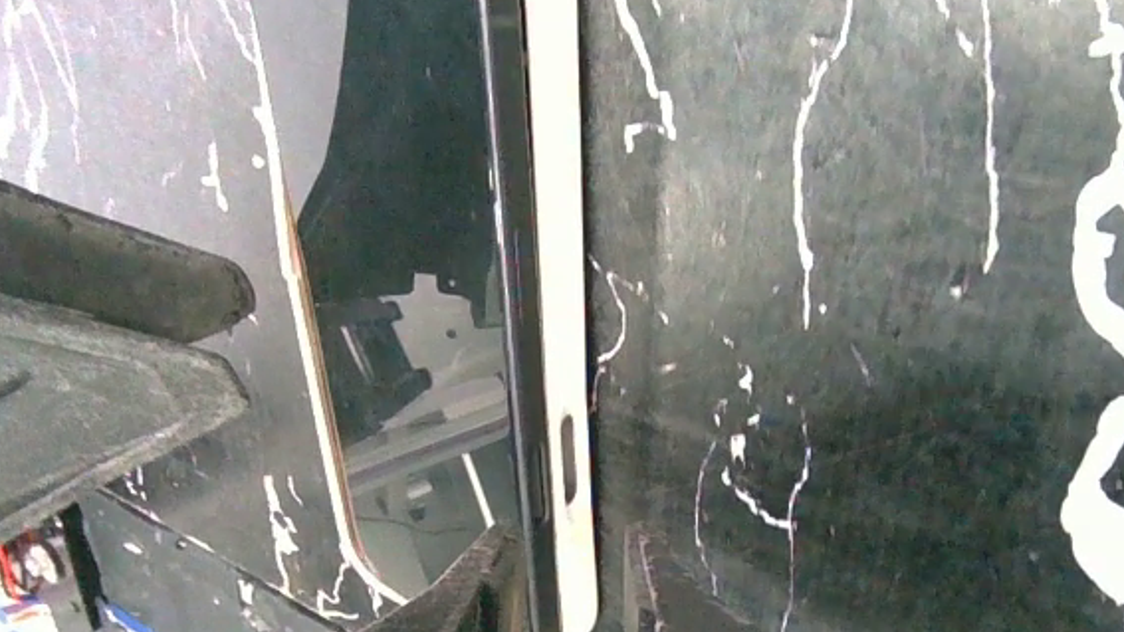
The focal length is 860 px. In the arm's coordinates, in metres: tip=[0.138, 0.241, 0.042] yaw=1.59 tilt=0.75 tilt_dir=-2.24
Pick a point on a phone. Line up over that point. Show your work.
Phone: at (425, 102)
Where the gripper would land: (662, 476)
Error right in the picture ~ -0.041 m
Error up in the picture ~ 0.069 m
Picture right, in the arm's axes = (cos(yaw), sin(yaw)) = (cos(1.59), sin(1.59)) = (-0.019, 1.000)
Picture up, in the arm's axes = (-sin(yaw), cos(yaw)) = (-1.000, -0.019)
Move = error right * picture right + error up * picture up = -0.041 * (-0.019, 1.000) + 0.069 * (-1.000, -0.019) = (-0.068, -0.042) m
Target = tip + move = (0.138, 0.241) + (-0.068, -0.042) = (0.070, 0.199) m
Length of the move = sqrt((-0.068)**2 + (-0.042)**2) = 0.080 m
Already lined up (within 0.02 m)? 0.080 >= 0.02, so no
